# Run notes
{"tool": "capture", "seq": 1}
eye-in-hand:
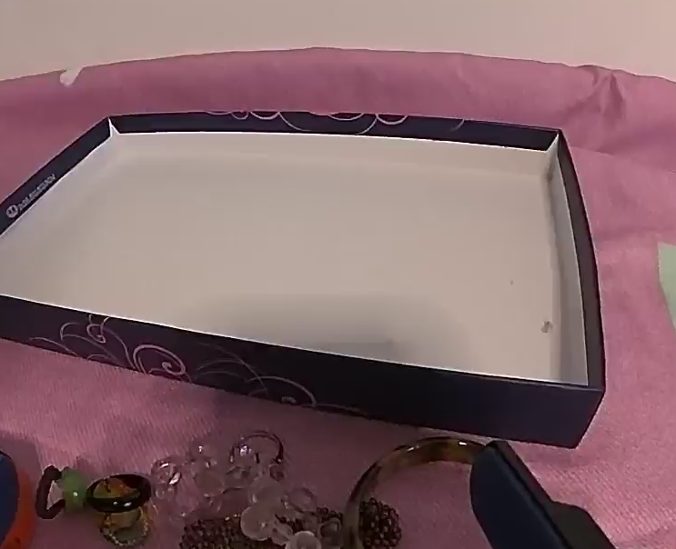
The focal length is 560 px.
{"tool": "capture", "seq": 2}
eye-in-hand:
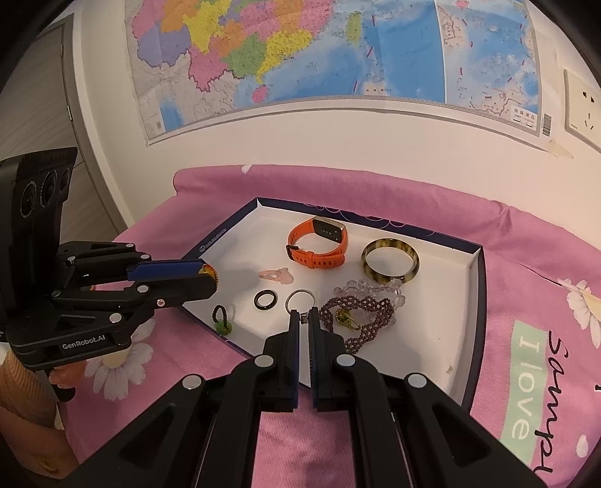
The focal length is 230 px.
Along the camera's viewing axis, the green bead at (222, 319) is 20.7 cm out.
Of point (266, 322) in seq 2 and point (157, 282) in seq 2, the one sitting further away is point (266, 322) in seq 2.
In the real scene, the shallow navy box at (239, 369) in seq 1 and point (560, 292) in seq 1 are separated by 14.3 cm, point to point.
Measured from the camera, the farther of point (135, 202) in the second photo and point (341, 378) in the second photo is point (135, 202) in the second photo.
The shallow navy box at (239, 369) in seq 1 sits 19.0 cm from the camera.
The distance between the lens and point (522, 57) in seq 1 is 36.4 cm.
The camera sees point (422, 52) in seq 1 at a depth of 37.6 cm.
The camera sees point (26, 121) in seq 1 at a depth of 44.9 cm.
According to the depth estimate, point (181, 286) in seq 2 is 12.8 cm from the camera.
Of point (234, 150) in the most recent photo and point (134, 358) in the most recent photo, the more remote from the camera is point (234, 150) in the most recent photo.
